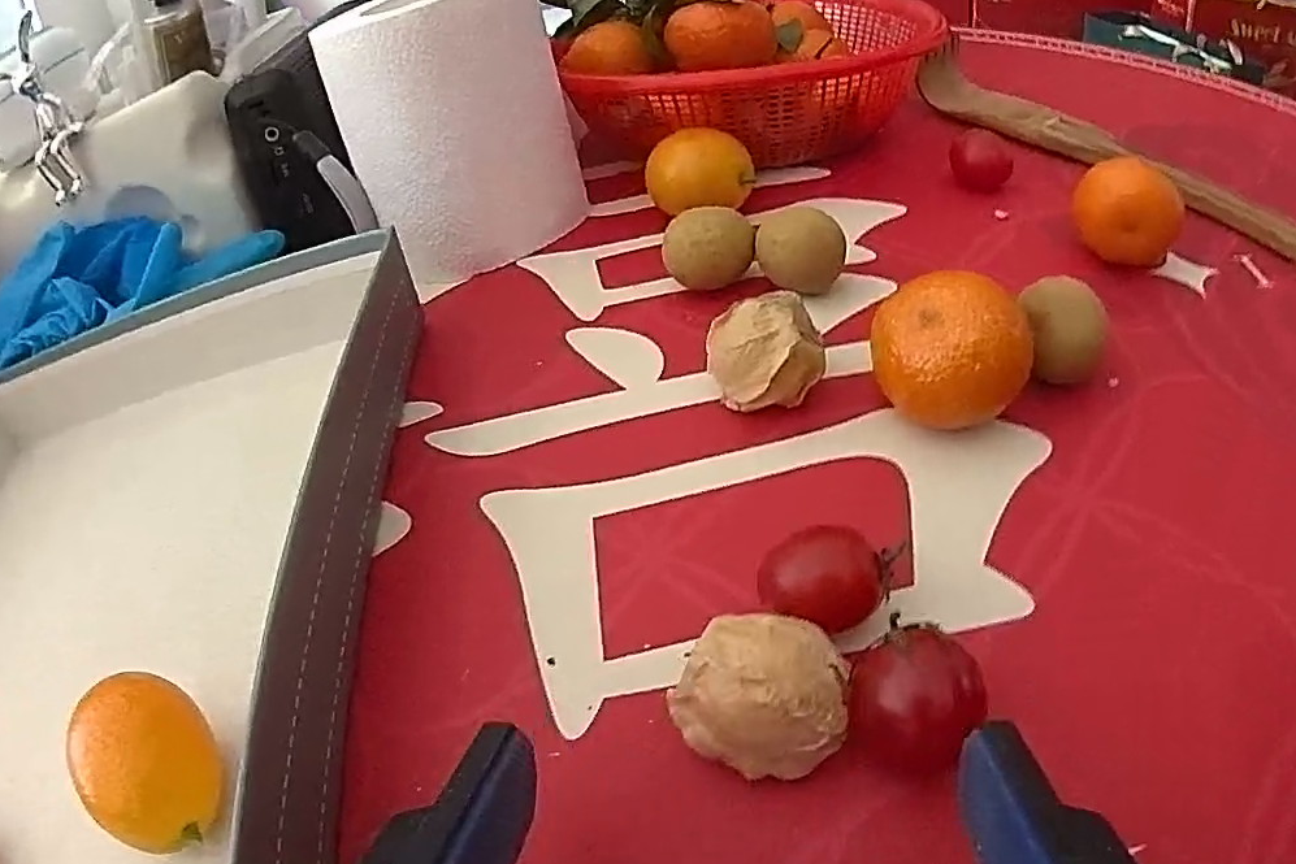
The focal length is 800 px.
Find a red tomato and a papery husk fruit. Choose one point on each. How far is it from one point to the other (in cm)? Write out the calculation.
Red tomato: at (917, 697), depth ≈ 12.7 cm
Papery husk fruit: at (762, 693), depth ≈ 12.3 cm
Offset in the image plane ≈ 2.5 cm
Depth offset = 12.7 - 12.3 = 0.4 cm
Total distance = √(offset in the image plane² + depth offset²) = √(2.5² + 0.4²) = 2.5 cm
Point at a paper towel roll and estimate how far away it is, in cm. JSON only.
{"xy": [451, 120], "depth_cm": 21.5}
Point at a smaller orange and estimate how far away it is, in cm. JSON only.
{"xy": [1127, 208], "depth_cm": 20.6}
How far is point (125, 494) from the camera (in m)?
0.201
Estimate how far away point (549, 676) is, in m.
0.152
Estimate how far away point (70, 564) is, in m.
0.183
